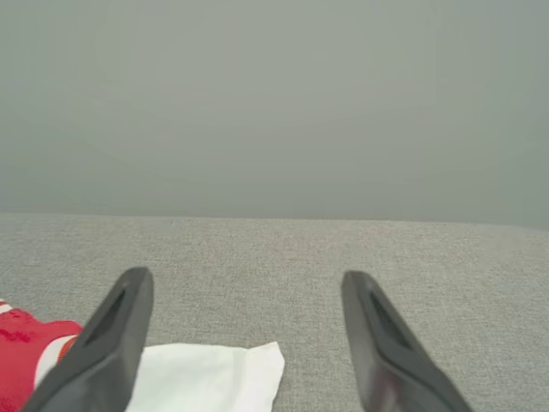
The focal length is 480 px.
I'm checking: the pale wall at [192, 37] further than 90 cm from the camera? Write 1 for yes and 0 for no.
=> 0
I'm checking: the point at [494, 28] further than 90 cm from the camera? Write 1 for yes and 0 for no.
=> 0
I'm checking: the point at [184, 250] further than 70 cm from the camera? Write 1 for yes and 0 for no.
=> 0
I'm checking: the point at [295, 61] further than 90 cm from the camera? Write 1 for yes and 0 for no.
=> 0
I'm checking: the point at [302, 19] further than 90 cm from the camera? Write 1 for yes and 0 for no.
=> 0
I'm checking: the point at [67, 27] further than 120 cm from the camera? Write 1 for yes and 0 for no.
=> 0
